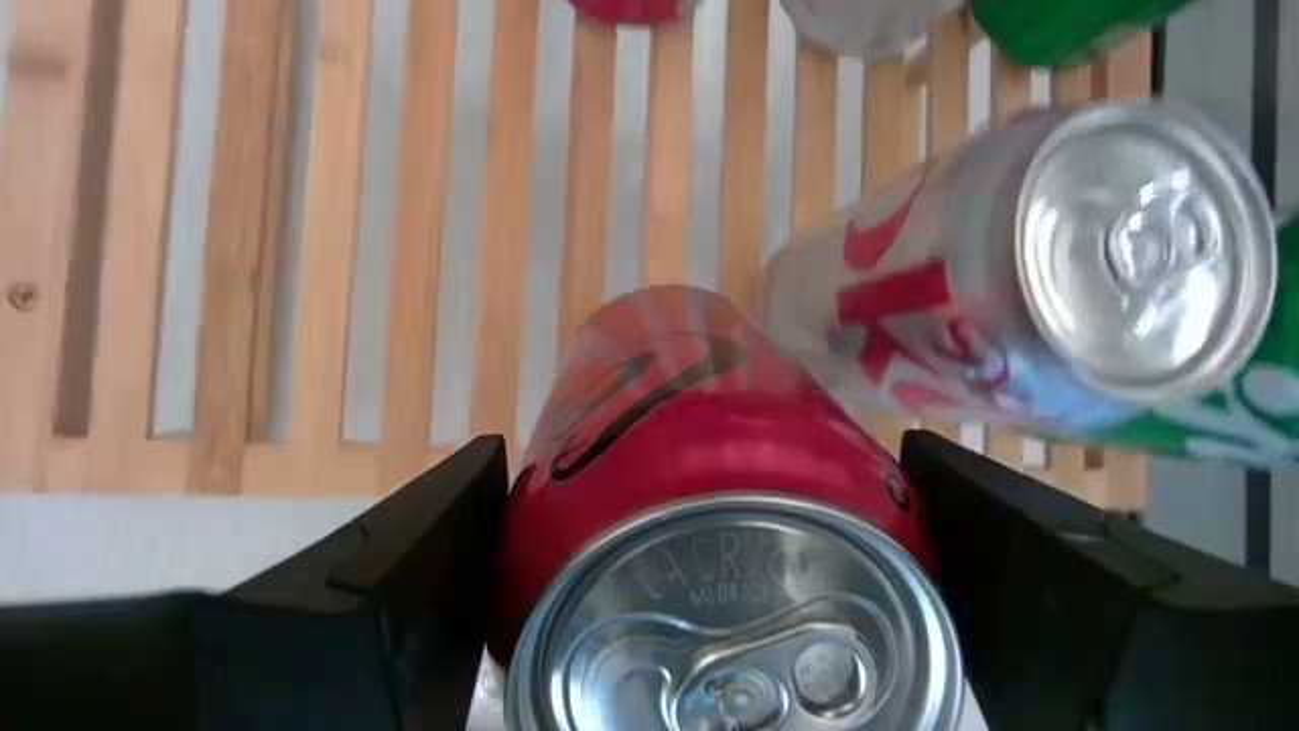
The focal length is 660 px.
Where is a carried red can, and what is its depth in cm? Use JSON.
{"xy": [709, 506], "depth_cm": 7.4}
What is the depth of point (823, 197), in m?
0.236
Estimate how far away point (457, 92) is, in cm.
21.5
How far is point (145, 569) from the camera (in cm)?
20.8
